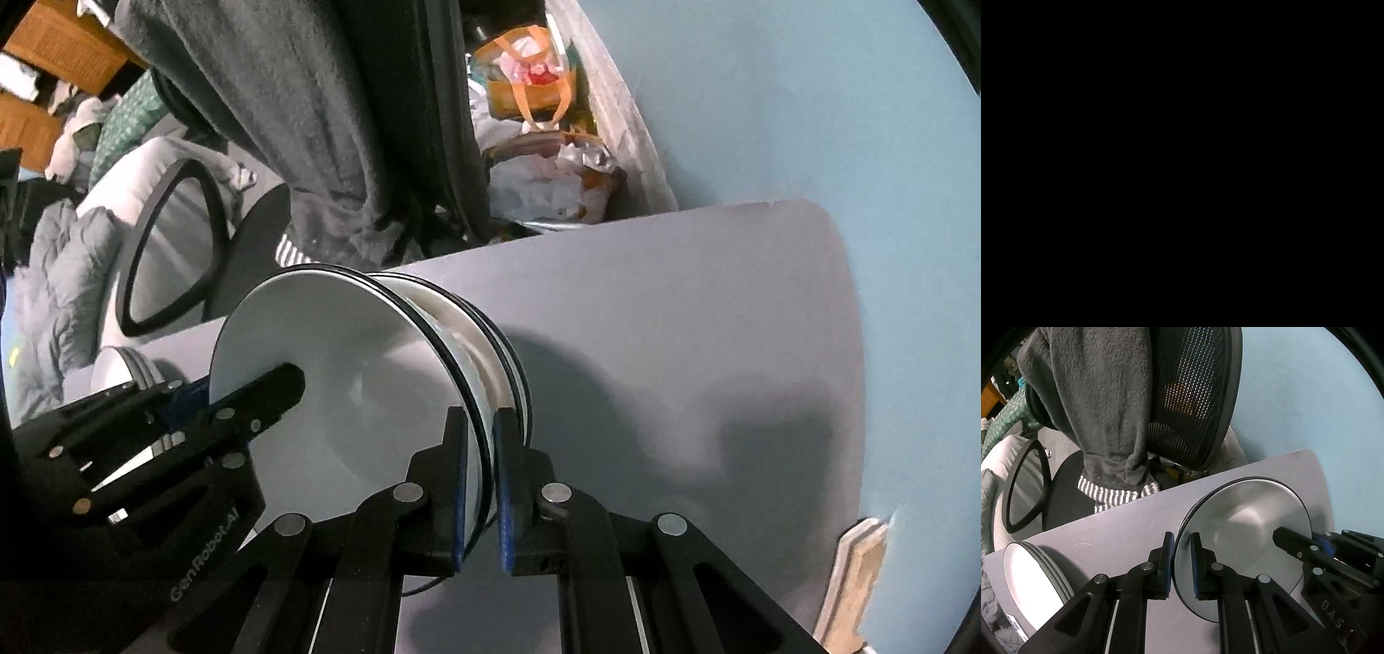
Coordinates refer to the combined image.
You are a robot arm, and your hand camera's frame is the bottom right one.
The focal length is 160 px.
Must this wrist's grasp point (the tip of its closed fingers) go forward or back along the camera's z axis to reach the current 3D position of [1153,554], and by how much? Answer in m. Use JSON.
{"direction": "back", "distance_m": 0.039}

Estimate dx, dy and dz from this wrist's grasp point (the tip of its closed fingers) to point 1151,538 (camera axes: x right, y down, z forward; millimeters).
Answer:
(-37, 17, 53)

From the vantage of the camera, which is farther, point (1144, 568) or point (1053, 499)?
point (1053, 499)

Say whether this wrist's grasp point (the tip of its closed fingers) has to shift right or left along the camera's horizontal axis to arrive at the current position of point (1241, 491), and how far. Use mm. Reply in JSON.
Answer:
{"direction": "right", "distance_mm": 48}

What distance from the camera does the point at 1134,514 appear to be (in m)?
0.18

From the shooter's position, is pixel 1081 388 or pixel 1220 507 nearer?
pixel 1220 507

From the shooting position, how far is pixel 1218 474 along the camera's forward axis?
204 mm

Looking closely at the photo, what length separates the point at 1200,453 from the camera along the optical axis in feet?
0.76

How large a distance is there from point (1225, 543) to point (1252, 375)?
0.43 metres

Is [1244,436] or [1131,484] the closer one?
[1131,484]

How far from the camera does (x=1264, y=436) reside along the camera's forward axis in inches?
15.04

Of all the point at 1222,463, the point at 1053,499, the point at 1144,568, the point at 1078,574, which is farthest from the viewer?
the point at 1222,463

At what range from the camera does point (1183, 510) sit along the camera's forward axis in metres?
0.19

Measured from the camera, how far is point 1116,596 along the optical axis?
0.06m

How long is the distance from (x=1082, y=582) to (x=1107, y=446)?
0.28 meters

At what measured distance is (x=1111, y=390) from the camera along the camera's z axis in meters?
0.18

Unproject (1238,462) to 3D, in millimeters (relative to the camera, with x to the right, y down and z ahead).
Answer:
(224, -139, 579)

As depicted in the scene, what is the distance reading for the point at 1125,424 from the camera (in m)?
0.25

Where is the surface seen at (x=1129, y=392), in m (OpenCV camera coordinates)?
(-0.078, -0.156, 0.184)

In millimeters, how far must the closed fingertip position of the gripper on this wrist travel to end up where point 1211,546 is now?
30

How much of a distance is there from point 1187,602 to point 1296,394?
40.2 centimetres

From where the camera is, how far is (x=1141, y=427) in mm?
248

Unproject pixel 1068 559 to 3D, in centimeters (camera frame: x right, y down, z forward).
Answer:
(-16.1, 8.9, 16.3)

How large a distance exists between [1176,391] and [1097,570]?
26.2 centimetres

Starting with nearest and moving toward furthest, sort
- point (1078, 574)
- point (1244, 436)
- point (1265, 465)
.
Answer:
point (1078, 574), point (1265, 465), point (1244, 436)

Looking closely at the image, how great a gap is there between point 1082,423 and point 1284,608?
0.38m

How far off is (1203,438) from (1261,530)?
140mm
